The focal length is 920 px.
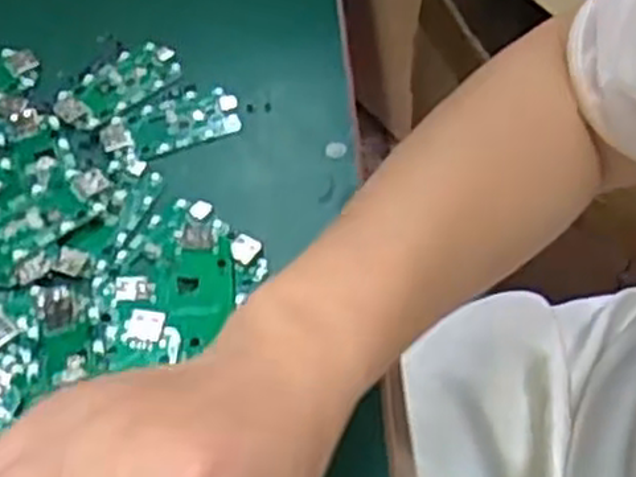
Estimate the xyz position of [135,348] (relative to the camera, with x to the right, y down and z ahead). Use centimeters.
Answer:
(-7.1, 4.3, 38.5)

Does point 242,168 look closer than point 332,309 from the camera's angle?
No

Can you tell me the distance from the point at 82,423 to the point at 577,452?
0.28 m

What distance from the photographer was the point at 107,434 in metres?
0.24

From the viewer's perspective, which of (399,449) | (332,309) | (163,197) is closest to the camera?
(332,309)

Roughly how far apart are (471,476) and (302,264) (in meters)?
0.24

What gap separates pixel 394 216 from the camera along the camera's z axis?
1.083 feet

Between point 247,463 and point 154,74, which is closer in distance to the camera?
point 247,463

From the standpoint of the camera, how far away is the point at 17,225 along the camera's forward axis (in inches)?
16.71

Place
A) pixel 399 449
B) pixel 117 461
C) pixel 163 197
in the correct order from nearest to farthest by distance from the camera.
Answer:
pixel 117 461 → pixel 163 197 → pixel 399 449

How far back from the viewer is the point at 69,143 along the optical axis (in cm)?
45.4

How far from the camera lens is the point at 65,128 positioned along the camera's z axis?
46.0 cm

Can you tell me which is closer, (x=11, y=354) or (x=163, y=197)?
(x=11, y=354)

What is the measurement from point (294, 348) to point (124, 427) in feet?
0.20

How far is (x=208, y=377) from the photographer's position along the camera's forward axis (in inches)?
10.86

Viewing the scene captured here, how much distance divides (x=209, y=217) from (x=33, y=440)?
187 mm

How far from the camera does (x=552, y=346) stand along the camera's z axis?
524 millimetres

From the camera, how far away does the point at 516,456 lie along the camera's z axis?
498 mm

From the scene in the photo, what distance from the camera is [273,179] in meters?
0.45

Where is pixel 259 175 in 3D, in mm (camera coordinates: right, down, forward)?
(-27, -31, 448)

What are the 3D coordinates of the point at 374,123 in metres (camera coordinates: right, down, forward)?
(0.088, -0.177, 1.401)

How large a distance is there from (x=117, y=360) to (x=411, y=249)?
134mm
